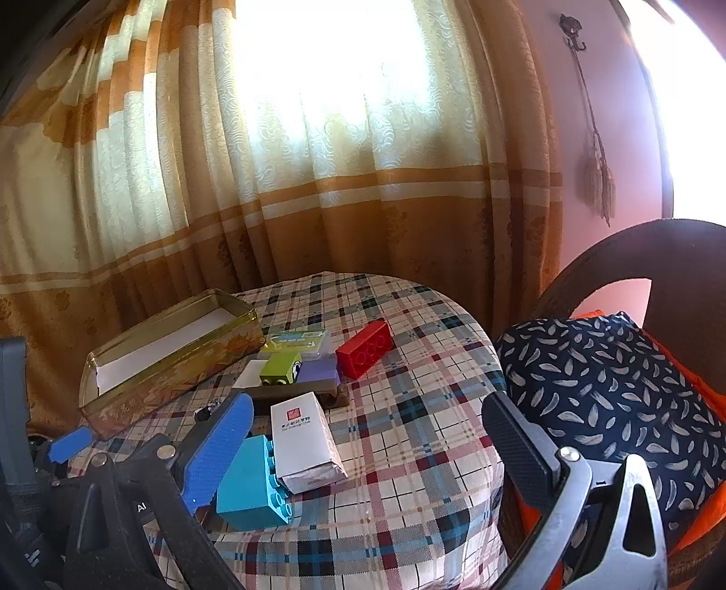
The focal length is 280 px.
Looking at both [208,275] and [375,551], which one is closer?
[375,551]

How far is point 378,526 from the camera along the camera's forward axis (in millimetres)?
129

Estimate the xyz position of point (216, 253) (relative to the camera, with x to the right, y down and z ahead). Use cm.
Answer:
(-41.9, -16.5, 69.0)

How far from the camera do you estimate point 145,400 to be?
0.240 meters

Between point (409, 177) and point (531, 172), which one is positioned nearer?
point (531, 172)

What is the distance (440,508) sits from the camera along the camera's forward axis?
0.435 feet

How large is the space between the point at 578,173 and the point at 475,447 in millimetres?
674

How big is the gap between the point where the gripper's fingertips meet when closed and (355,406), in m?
0.117

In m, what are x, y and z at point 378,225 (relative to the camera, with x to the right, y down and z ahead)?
(0.028, -0.197, 0.606)

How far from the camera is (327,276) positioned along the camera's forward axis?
0.533 meters

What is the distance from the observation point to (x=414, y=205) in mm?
542

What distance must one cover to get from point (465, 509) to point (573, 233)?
0.663 metres

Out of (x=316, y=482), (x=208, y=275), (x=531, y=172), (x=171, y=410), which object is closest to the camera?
(x=316, y=482)

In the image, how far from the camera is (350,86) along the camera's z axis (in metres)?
0.462

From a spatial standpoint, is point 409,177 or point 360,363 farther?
point 409,177

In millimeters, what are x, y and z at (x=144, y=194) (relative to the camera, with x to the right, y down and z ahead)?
(-799, -425, 699)

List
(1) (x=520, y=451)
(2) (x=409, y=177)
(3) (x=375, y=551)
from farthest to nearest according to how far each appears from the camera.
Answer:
(2) (x=409, y=177) > (3) (x=375, y=551) > (1) (x=520, y=451)

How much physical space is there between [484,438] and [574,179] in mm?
651

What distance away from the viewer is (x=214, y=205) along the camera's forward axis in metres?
0.643

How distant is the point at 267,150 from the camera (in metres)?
0.546

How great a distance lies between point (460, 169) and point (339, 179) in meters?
0.253

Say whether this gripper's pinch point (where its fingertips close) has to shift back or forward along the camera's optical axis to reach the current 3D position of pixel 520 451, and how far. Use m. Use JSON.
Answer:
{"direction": "back", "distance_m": 0.058}

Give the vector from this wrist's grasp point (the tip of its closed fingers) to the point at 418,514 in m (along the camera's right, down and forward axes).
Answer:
(0.030, 0.083, 0.003)

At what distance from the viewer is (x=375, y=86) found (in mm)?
428

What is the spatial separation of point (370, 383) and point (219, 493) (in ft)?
0.549

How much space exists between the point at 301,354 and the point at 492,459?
207 mm

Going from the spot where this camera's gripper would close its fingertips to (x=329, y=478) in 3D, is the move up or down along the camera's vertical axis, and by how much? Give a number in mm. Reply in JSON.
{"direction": "down", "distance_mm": 75}
